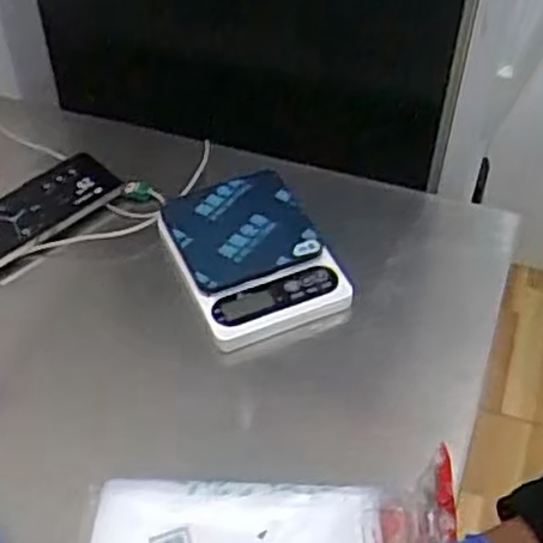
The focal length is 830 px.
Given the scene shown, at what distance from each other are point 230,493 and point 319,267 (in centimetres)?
24.5

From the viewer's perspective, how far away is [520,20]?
0.812 metres

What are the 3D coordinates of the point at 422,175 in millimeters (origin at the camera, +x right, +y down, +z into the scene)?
(171, -109, 938)

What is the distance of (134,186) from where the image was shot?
0.874 m

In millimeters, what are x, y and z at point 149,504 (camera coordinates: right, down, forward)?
(-91, 174, 616)

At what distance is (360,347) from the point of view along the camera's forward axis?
82.0 cm

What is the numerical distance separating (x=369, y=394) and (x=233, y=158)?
31.0 cm

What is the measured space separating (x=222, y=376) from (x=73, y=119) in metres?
0.453

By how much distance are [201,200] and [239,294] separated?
4.54 inches

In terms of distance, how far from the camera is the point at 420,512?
2.038 ft

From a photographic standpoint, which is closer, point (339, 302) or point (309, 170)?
point (339, 302)

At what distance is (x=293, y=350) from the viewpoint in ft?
2.561

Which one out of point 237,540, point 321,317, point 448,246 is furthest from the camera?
point 448,246

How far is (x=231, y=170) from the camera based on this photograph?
0.938 meters

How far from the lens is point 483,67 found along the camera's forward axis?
856mm

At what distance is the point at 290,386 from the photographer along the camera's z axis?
2.583ft

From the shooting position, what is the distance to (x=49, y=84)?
110.2 centimetres

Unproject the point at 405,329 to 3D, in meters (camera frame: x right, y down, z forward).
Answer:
(0.135, 0.058, 0.835)

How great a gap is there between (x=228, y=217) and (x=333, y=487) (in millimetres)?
292

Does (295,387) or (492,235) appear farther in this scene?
(492,235)

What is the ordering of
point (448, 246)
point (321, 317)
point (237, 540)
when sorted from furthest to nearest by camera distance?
point (448, 246)
point (321, 317)
point (237, 540)

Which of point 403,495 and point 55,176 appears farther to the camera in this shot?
point 55,176

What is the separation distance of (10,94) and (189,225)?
1.445ft
